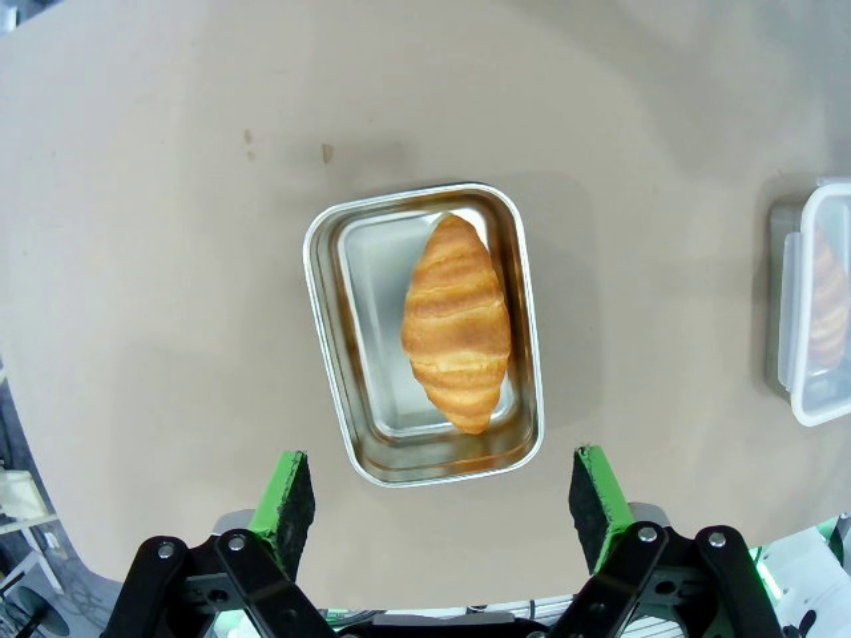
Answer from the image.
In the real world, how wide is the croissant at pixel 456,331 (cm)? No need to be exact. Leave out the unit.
7
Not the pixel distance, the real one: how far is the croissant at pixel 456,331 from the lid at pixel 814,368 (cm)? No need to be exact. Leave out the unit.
33
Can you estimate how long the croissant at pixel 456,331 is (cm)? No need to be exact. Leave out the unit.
14
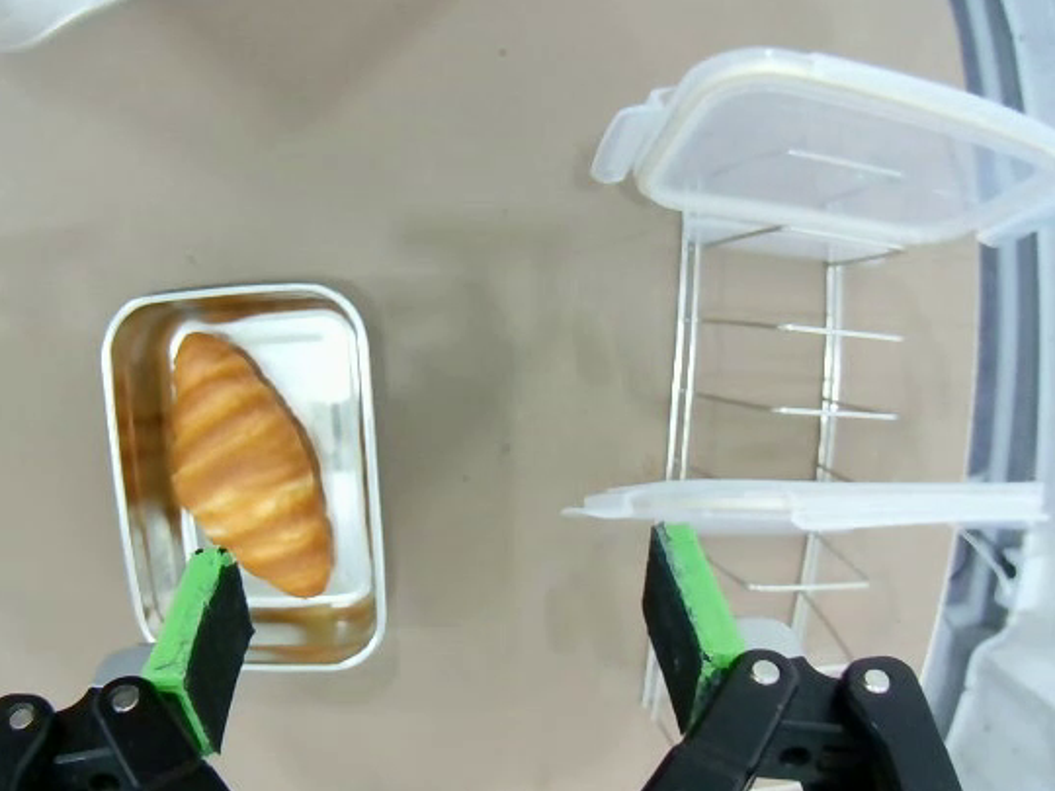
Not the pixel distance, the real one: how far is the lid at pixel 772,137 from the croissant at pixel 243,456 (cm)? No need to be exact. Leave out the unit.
27
